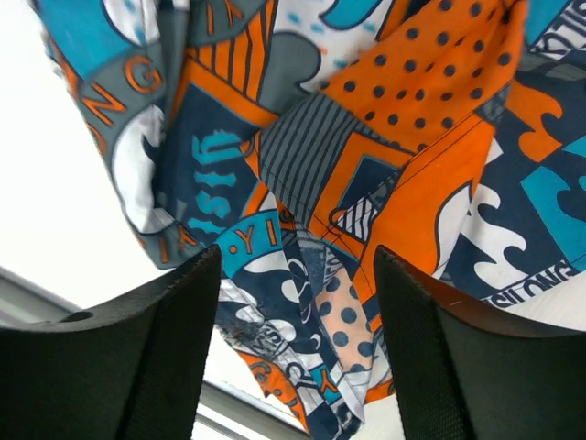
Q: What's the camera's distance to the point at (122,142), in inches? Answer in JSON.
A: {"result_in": 9.0}
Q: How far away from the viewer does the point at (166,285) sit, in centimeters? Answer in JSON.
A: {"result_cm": 10.0}
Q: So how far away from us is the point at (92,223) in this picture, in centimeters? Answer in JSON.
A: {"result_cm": 29.4}
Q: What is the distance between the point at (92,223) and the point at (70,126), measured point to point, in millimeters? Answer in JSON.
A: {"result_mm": 79}
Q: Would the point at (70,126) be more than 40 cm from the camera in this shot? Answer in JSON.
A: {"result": false}
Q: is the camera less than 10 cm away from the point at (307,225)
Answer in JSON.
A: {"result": false}
